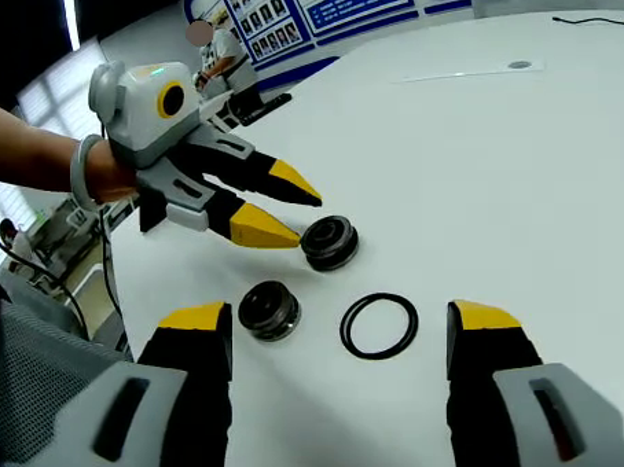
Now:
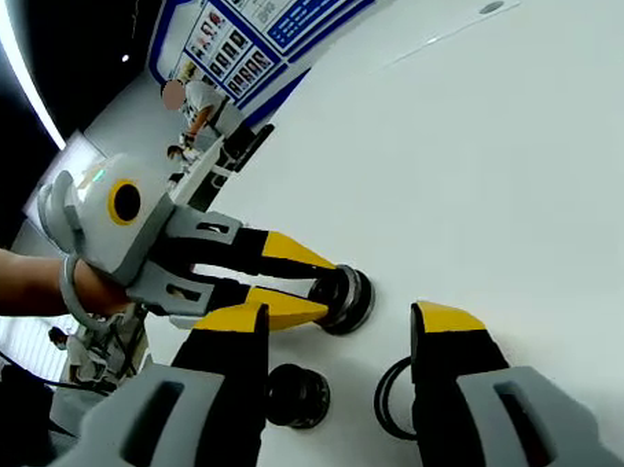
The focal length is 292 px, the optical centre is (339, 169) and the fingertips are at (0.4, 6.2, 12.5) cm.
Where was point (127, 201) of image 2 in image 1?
[173, 99]
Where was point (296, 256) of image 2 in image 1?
[295, 181]
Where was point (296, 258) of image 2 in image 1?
[295, 183]
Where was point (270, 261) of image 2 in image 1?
[272, 180]
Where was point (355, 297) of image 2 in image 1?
[344, 243]
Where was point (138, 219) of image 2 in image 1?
[174, 117]
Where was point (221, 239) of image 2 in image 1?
[237, 154]
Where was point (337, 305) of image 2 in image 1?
[326, 242]
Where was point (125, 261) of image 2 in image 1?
[151, 146]
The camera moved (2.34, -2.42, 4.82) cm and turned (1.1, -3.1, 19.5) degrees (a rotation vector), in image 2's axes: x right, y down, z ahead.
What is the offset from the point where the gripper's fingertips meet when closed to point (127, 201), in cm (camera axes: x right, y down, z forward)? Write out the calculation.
Match in image 1: (173, 99)
Lens distortion: too large to triangulate
Estimated depth ~ 13.8 cm
Right of the camera ~ -12.5 cm
Down from the camera ~ 1.9 cm
Offset = (right, down, depth) - fingertips = (-12.5, 1.9, 13.8) - (0.4, 6.2, 12.5) = (-12.9, -4.3, 1.3) cm
Between the fingers? no
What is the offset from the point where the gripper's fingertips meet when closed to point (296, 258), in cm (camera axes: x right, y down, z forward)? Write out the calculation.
Match in image 1: (295, 183)
Lens distortion: too large to triangulate
Estimated depth ~ 16.7 cm
Right of the camera ~ -2.6 cm
Down from the camera ~ 5.4 cm
Offset = (right, down, depth) - fingertips = (-2.6, 5.4, 16.7) - (0.4, 6.2, 12.5) = (-3.0, -0.8, 4.2) cm
Between the fingers? no
